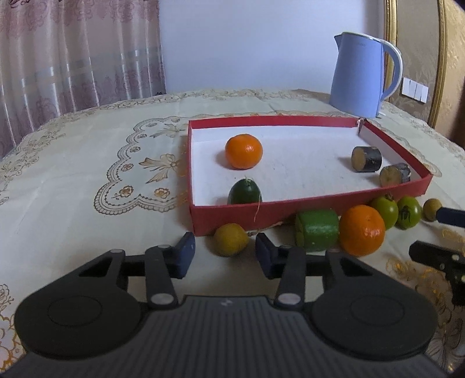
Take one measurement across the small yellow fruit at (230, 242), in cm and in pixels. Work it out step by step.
Actual size ≈ 2.3 cm
Endpoints: (221, 226), (237, 253)
Apparent size = √((237 - 221)² + (253 - 226)²) = 31 px
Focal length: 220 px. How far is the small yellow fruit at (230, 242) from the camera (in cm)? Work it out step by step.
Distance from the camera = focal length × actual size / apparent size = 220 × 2.3 / 31 = 16.3 cm
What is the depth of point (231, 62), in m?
1.051
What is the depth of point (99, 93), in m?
0.781
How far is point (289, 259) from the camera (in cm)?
8.8
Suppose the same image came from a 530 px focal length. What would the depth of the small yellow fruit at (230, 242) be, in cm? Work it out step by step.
Distance from the camera = focal length × actual size / apparent size = 530 × 2.3 / 31 = 39.3 cm
